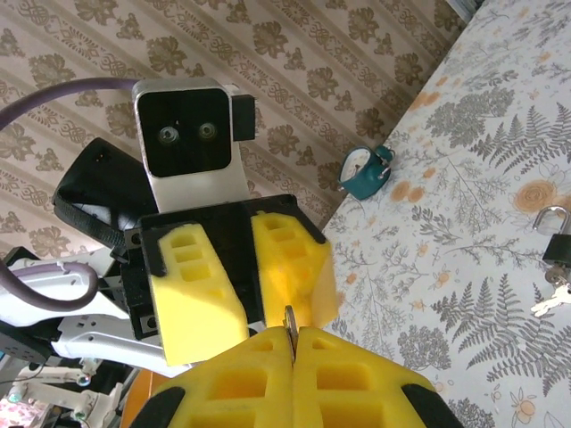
Prompt: How much farther than the padlock at (557, 245) is the surface at (379, 120) from the camera?
a) 0.456 m
b) 0.237 m
Response: a) 0.456 m

Prompt: Report the depth value at the surface at (487, 354).
a) 0.189 m
b) 0.325 m
Response: b) 0.325 m

Prompt: Please tell me the depth of the surface at (271, 173) as seen from the camera.
a) 0.530 m
b) 0.745 m
c) 1.047 m
d) 0.377 m
Response: b) 0.745 m

Prompt: What's the distance from my viewpoint to the surface at (389, 63)?
a) 0.739 m
b) 0.460 m
Response: a) 0.739 m

Prompt: Is the surface at (351, 366) at less than 0.2 m from the camera?
a) Yes
b) No
Response: a) Yes

Prompt: Find the depth of the surface at (274, 45).
a) 1.682 m
b) 1.065 m
c) 0.675 m
Response: c) 0.675 m

Prompt: Tell me if the surface at (492, 186) is nearer to the camera than 0.87 m.
a) Yes
b) No
Response: a) Yes

